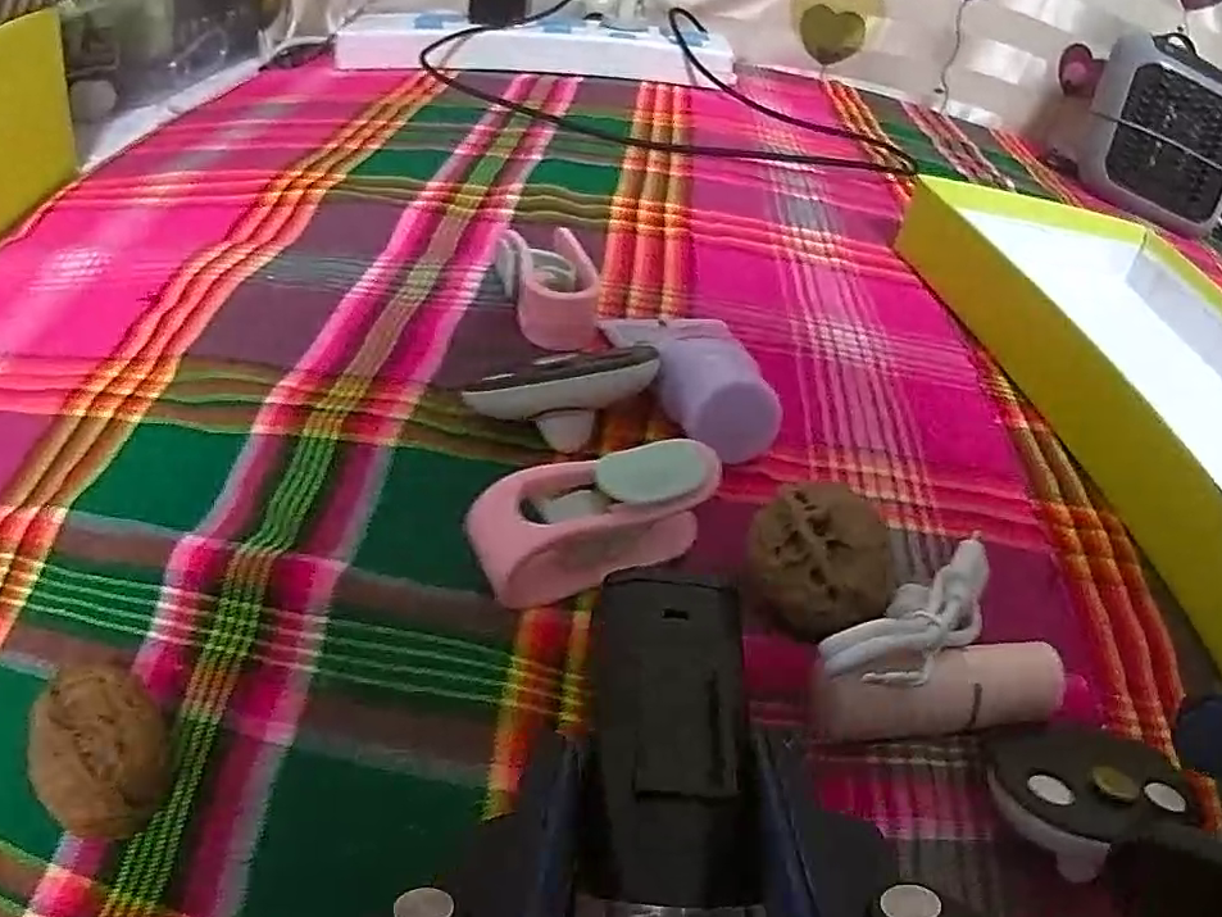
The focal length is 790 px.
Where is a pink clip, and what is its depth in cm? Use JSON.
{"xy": [557, 286], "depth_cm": 21.2}
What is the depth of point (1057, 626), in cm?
17.1
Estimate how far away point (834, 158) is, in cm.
34.2
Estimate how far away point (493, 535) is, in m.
0.144
